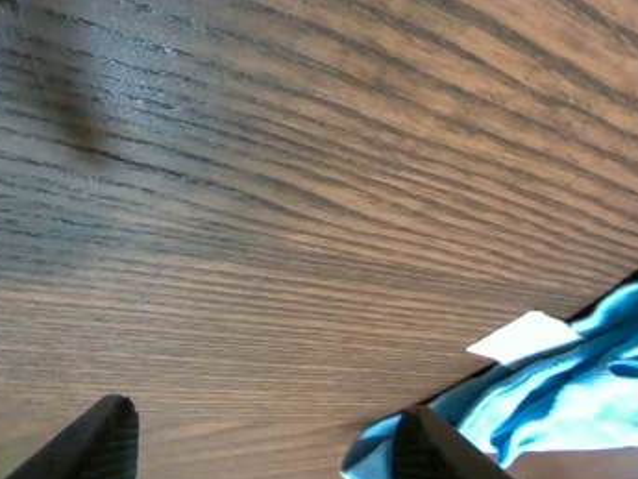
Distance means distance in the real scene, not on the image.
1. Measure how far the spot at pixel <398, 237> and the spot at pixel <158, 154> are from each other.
6.0 cm
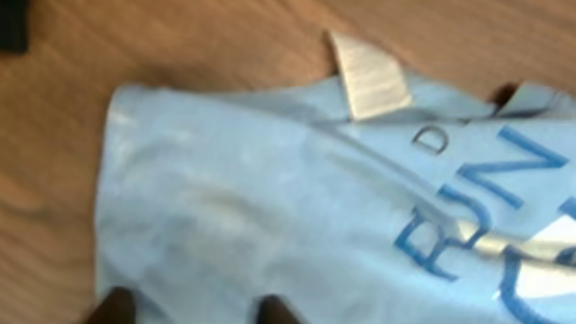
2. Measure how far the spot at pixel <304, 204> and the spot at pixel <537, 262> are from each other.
11.3 cm
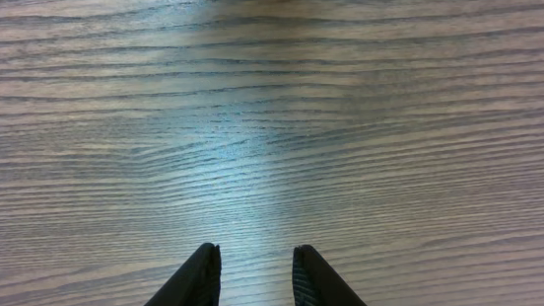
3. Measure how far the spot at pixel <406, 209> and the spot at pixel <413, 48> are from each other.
10.0 cm
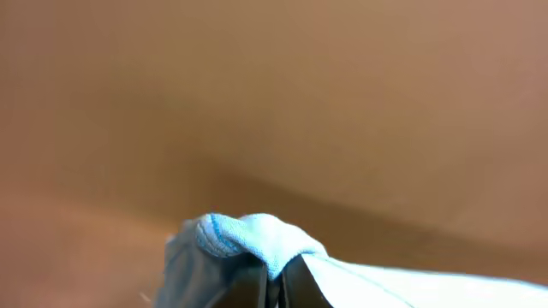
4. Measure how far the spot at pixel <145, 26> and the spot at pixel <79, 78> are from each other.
12.8 cm
